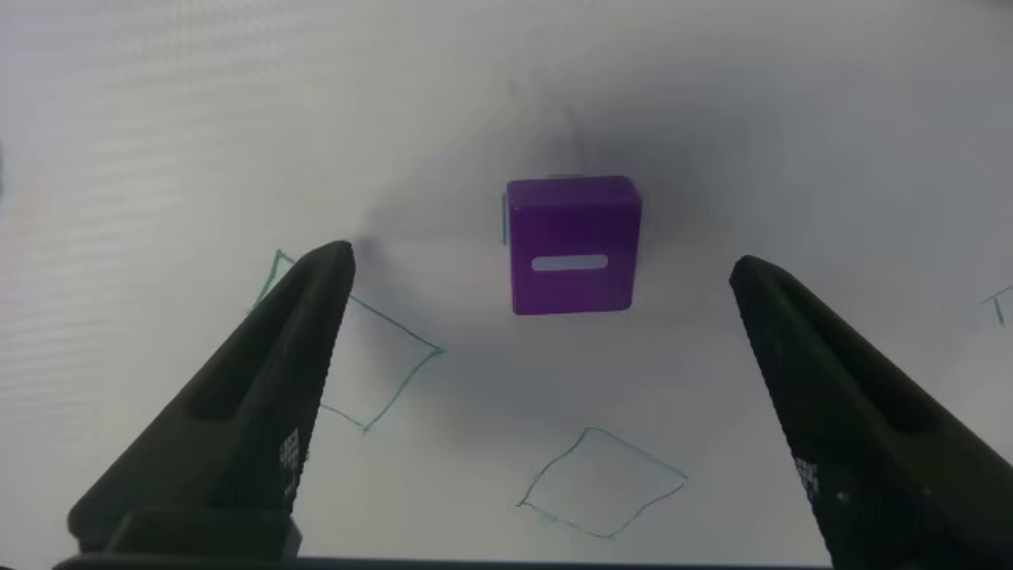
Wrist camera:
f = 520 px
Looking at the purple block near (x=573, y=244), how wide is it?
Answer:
about 0.029 m
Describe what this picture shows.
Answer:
A purple block with a pale bar on its front sits on a white surface marked with hand-drawn green outlines, between two dark gripper fingers.
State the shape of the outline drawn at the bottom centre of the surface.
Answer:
A rough four-sided diamond
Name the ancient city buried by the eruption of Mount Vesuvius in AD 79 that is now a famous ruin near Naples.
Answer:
Pompeii
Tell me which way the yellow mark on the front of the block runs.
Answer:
The mark on the block is whitish rather than yellow, and it runs horizontally.
